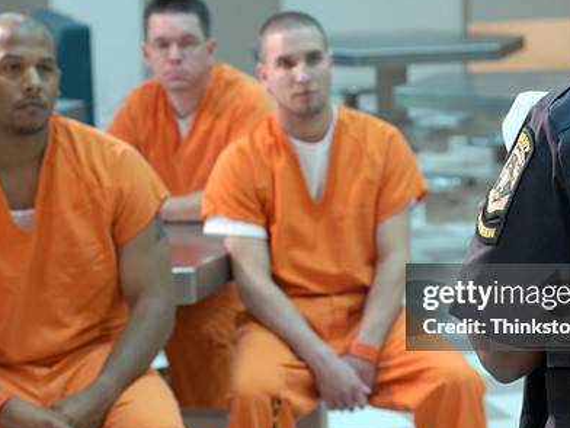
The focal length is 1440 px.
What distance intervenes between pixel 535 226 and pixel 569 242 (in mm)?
34

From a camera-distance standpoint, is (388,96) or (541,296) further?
(388,96)

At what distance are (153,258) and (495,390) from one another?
181 cm

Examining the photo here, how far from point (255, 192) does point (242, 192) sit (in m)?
0.03

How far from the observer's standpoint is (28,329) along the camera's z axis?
9.36 ft

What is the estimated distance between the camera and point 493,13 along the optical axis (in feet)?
37.2

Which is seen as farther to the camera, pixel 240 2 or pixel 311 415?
pixel 240 2

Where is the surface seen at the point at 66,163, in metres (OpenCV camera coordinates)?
(-0.44, -0.10, 2.89)

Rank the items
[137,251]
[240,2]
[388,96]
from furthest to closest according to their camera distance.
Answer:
[240,2] → [388,96] → [137,251]

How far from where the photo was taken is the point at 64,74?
19.0ft

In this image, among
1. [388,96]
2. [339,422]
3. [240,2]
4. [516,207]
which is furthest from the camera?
[240,2]

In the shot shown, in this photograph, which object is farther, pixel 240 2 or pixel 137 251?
pixel 240 2

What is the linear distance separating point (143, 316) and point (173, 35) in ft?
4.48

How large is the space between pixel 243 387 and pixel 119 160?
0.53 m

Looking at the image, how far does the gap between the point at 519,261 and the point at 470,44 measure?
598 cm

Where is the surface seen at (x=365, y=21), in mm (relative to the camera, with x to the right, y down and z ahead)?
(629, -1503, 11207)

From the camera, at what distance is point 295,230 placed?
328cm

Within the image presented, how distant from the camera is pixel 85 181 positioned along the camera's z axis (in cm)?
287

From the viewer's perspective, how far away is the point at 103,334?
2.96 m

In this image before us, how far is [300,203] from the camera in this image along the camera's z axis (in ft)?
10.8

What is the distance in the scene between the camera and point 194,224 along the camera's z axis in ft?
11.9

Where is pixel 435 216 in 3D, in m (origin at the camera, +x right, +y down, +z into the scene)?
(0.72, 0.01, 6.87)

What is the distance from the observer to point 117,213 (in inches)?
113
